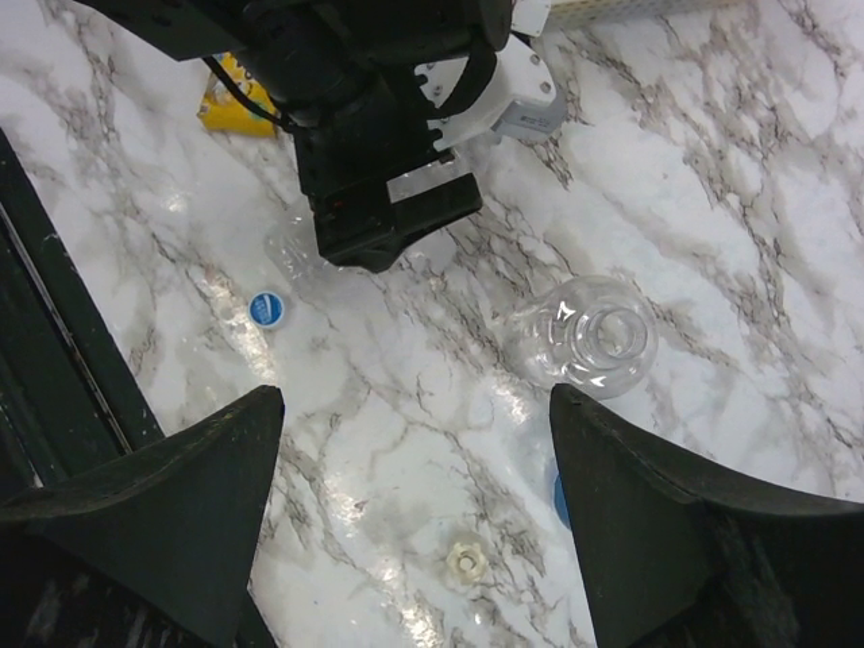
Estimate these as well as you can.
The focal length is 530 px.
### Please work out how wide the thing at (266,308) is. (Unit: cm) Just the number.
2.7

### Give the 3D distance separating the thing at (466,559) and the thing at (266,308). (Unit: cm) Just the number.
24.8

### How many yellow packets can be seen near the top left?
one

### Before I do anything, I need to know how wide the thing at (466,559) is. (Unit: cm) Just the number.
2.7

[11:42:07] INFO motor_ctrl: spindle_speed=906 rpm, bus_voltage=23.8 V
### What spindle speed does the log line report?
906 rpm

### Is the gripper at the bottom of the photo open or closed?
open

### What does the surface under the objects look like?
white marble with grey-brown veins

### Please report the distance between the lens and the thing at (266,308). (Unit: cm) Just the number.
40.5

